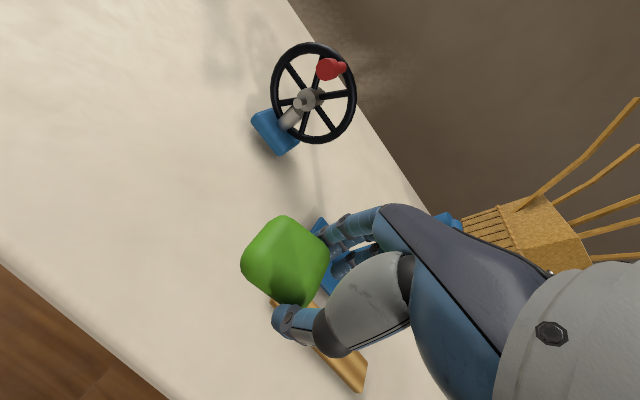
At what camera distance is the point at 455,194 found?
202.2cm

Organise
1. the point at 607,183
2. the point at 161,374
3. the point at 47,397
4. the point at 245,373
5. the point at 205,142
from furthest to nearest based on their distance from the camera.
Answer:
1. the point at 607,183
2. the point at 47,397
3. the point at 205,142
4. the point at 245,373
5. the point at 161,374

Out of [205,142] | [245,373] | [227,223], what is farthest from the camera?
[205,142]

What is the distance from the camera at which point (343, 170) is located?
667 mm

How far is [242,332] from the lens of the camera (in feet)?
0.953

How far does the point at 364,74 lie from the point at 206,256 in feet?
6.313

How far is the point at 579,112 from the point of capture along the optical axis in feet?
4.843

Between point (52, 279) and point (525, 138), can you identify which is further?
point (525, 138)

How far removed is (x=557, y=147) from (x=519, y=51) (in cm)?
71.6

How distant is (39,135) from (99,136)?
4.5cm

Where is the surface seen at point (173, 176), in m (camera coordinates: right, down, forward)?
(-0.197, -0.032, 0.308)

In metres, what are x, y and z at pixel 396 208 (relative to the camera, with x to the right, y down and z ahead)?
(0.036, 0.004, 0.108)

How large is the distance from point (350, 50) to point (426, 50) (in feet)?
1.794

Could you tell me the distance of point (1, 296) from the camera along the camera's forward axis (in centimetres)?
62.1

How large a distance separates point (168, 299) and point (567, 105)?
2266 millimetres

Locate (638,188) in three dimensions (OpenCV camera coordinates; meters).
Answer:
(2.158, -0.078, 1.554)

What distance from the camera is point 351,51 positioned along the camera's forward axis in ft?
5.815

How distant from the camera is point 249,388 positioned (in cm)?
27.1

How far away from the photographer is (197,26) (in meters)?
0.465

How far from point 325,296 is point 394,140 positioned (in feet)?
5.992

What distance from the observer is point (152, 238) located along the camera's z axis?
0.860 ft

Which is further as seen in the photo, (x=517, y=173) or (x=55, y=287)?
(x=517, y=173)

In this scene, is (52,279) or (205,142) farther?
(205,142)
